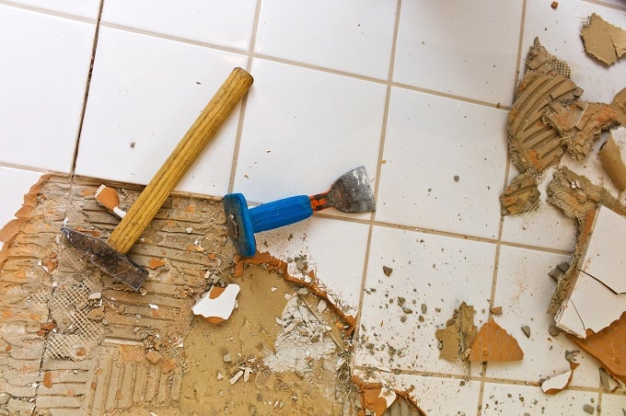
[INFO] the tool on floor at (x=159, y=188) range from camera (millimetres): 812
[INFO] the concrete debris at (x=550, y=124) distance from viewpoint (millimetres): 925
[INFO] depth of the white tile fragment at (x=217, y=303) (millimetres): 838
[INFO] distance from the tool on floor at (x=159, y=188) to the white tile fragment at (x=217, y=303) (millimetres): 172
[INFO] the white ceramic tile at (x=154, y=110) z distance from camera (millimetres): 841
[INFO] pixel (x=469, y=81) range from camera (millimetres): 920
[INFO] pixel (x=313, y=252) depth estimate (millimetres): 872
